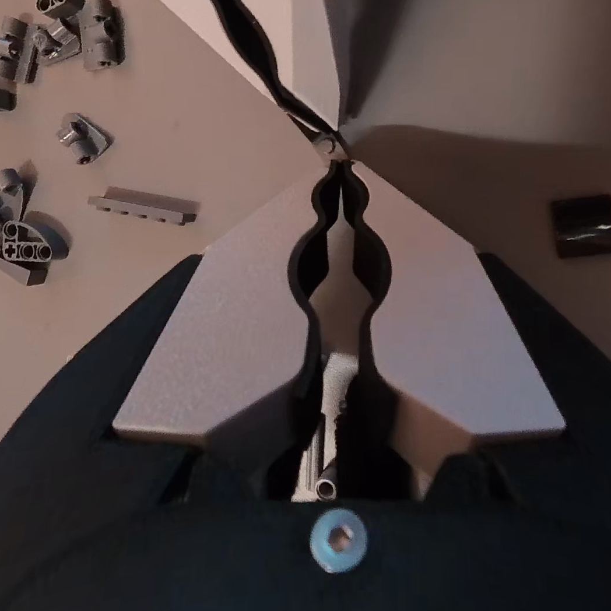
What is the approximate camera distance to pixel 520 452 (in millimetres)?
64

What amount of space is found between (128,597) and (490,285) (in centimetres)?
6.8

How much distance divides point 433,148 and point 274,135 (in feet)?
0.182

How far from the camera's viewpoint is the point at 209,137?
0.165m

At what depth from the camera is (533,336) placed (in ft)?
0.252

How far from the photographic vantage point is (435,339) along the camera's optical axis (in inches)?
3.06

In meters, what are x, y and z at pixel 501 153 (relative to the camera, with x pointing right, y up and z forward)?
(0.061, 0.047, 0.135)

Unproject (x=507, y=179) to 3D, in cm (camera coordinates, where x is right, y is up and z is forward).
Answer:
(6.3, 3.9, 13.6)

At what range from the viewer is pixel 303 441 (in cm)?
8.3

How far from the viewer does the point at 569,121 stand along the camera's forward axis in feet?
0.417

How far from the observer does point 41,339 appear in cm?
20.3

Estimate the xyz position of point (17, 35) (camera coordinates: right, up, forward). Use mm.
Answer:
(-114, 107, 178)

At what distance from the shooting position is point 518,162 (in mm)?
134

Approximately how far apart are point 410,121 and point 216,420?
0.114m

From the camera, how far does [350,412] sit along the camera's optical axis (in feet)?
0.540
